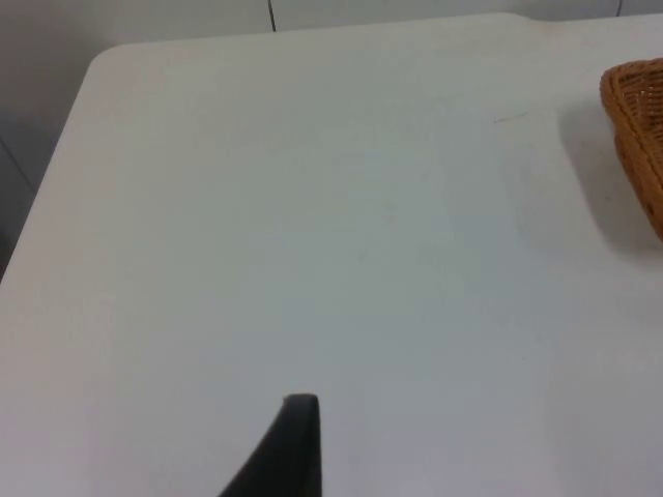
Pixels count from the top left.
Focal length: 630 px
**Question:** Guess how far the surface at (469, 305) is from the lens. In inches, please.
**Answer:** Its depth is about 18.7 inches.

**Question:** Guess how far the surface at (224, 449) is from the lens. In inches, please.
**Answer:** Its depth is about 16.2 inches.

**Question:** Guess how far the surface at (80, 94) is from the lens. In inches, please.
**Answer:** Its depth is about 27.8 inches.

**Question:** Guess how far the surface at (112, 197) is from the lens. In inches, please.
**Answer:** Its depth is about 23.1 inches.

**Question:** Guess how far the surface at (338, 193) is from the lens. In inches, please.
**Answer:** Its depth is about 22.4 inches.

